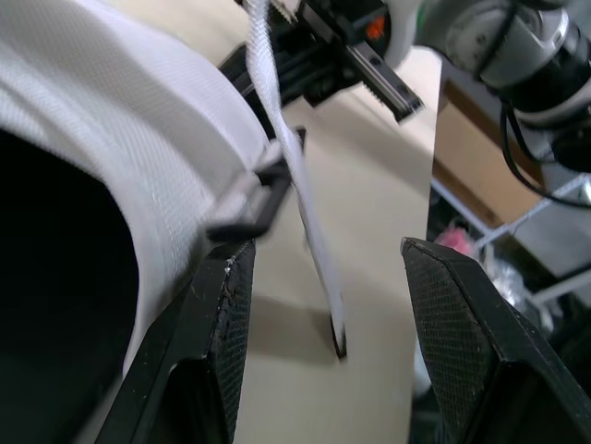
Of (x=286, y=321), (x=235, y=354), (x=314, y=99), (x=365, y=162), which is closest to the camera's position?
(x=235, y=354)

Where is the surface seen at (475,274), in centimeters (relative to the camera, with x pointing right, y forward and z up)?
(3.6, 7.2, -1.0)

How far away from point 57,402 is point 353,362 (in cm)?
10.6

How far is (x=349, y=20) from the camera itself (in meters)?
0.158

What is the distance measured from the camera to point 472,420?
61 millimetres

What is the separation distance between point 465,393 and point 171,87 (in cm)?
9.4

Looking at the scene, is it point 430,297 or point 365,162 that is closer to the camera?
point 430,297

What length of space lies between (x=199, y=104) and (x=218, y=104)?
11 mm

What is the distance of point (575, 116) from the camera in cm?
24.4

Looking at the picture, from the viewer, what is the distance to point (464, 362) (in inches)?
2.54

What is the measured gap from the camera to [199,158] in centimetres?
9.7

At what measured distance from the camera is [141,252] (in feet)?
0.240

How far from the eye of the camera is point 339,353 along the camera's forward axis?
0.494ft

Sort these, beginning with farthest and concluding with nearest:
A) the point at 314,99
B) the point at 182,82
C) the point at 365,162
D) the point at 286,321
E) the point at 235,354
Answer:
the point at 365,162, the point at 314,99, the point at 286,321, the point at 182,82, the point at 235,354

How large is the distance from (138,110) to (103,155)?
1.7 centimetres

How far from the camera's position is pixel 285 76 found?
0.163m

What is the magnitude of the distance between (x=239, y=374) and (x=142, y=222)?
0.124 feet

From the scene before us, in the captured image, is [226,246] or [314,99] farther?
[314,99]

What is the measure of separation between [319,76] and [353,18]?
0.029 m

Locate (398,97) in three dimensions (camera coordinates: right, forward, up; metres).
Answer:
(0.046, 0.161, 0.056)

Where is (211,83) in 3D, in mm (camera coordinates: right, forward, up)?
(-26, 113, 43)

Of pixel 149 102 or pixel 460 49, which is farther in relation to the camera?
pixel 460 49

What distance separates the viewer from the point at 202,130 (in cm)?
9.8
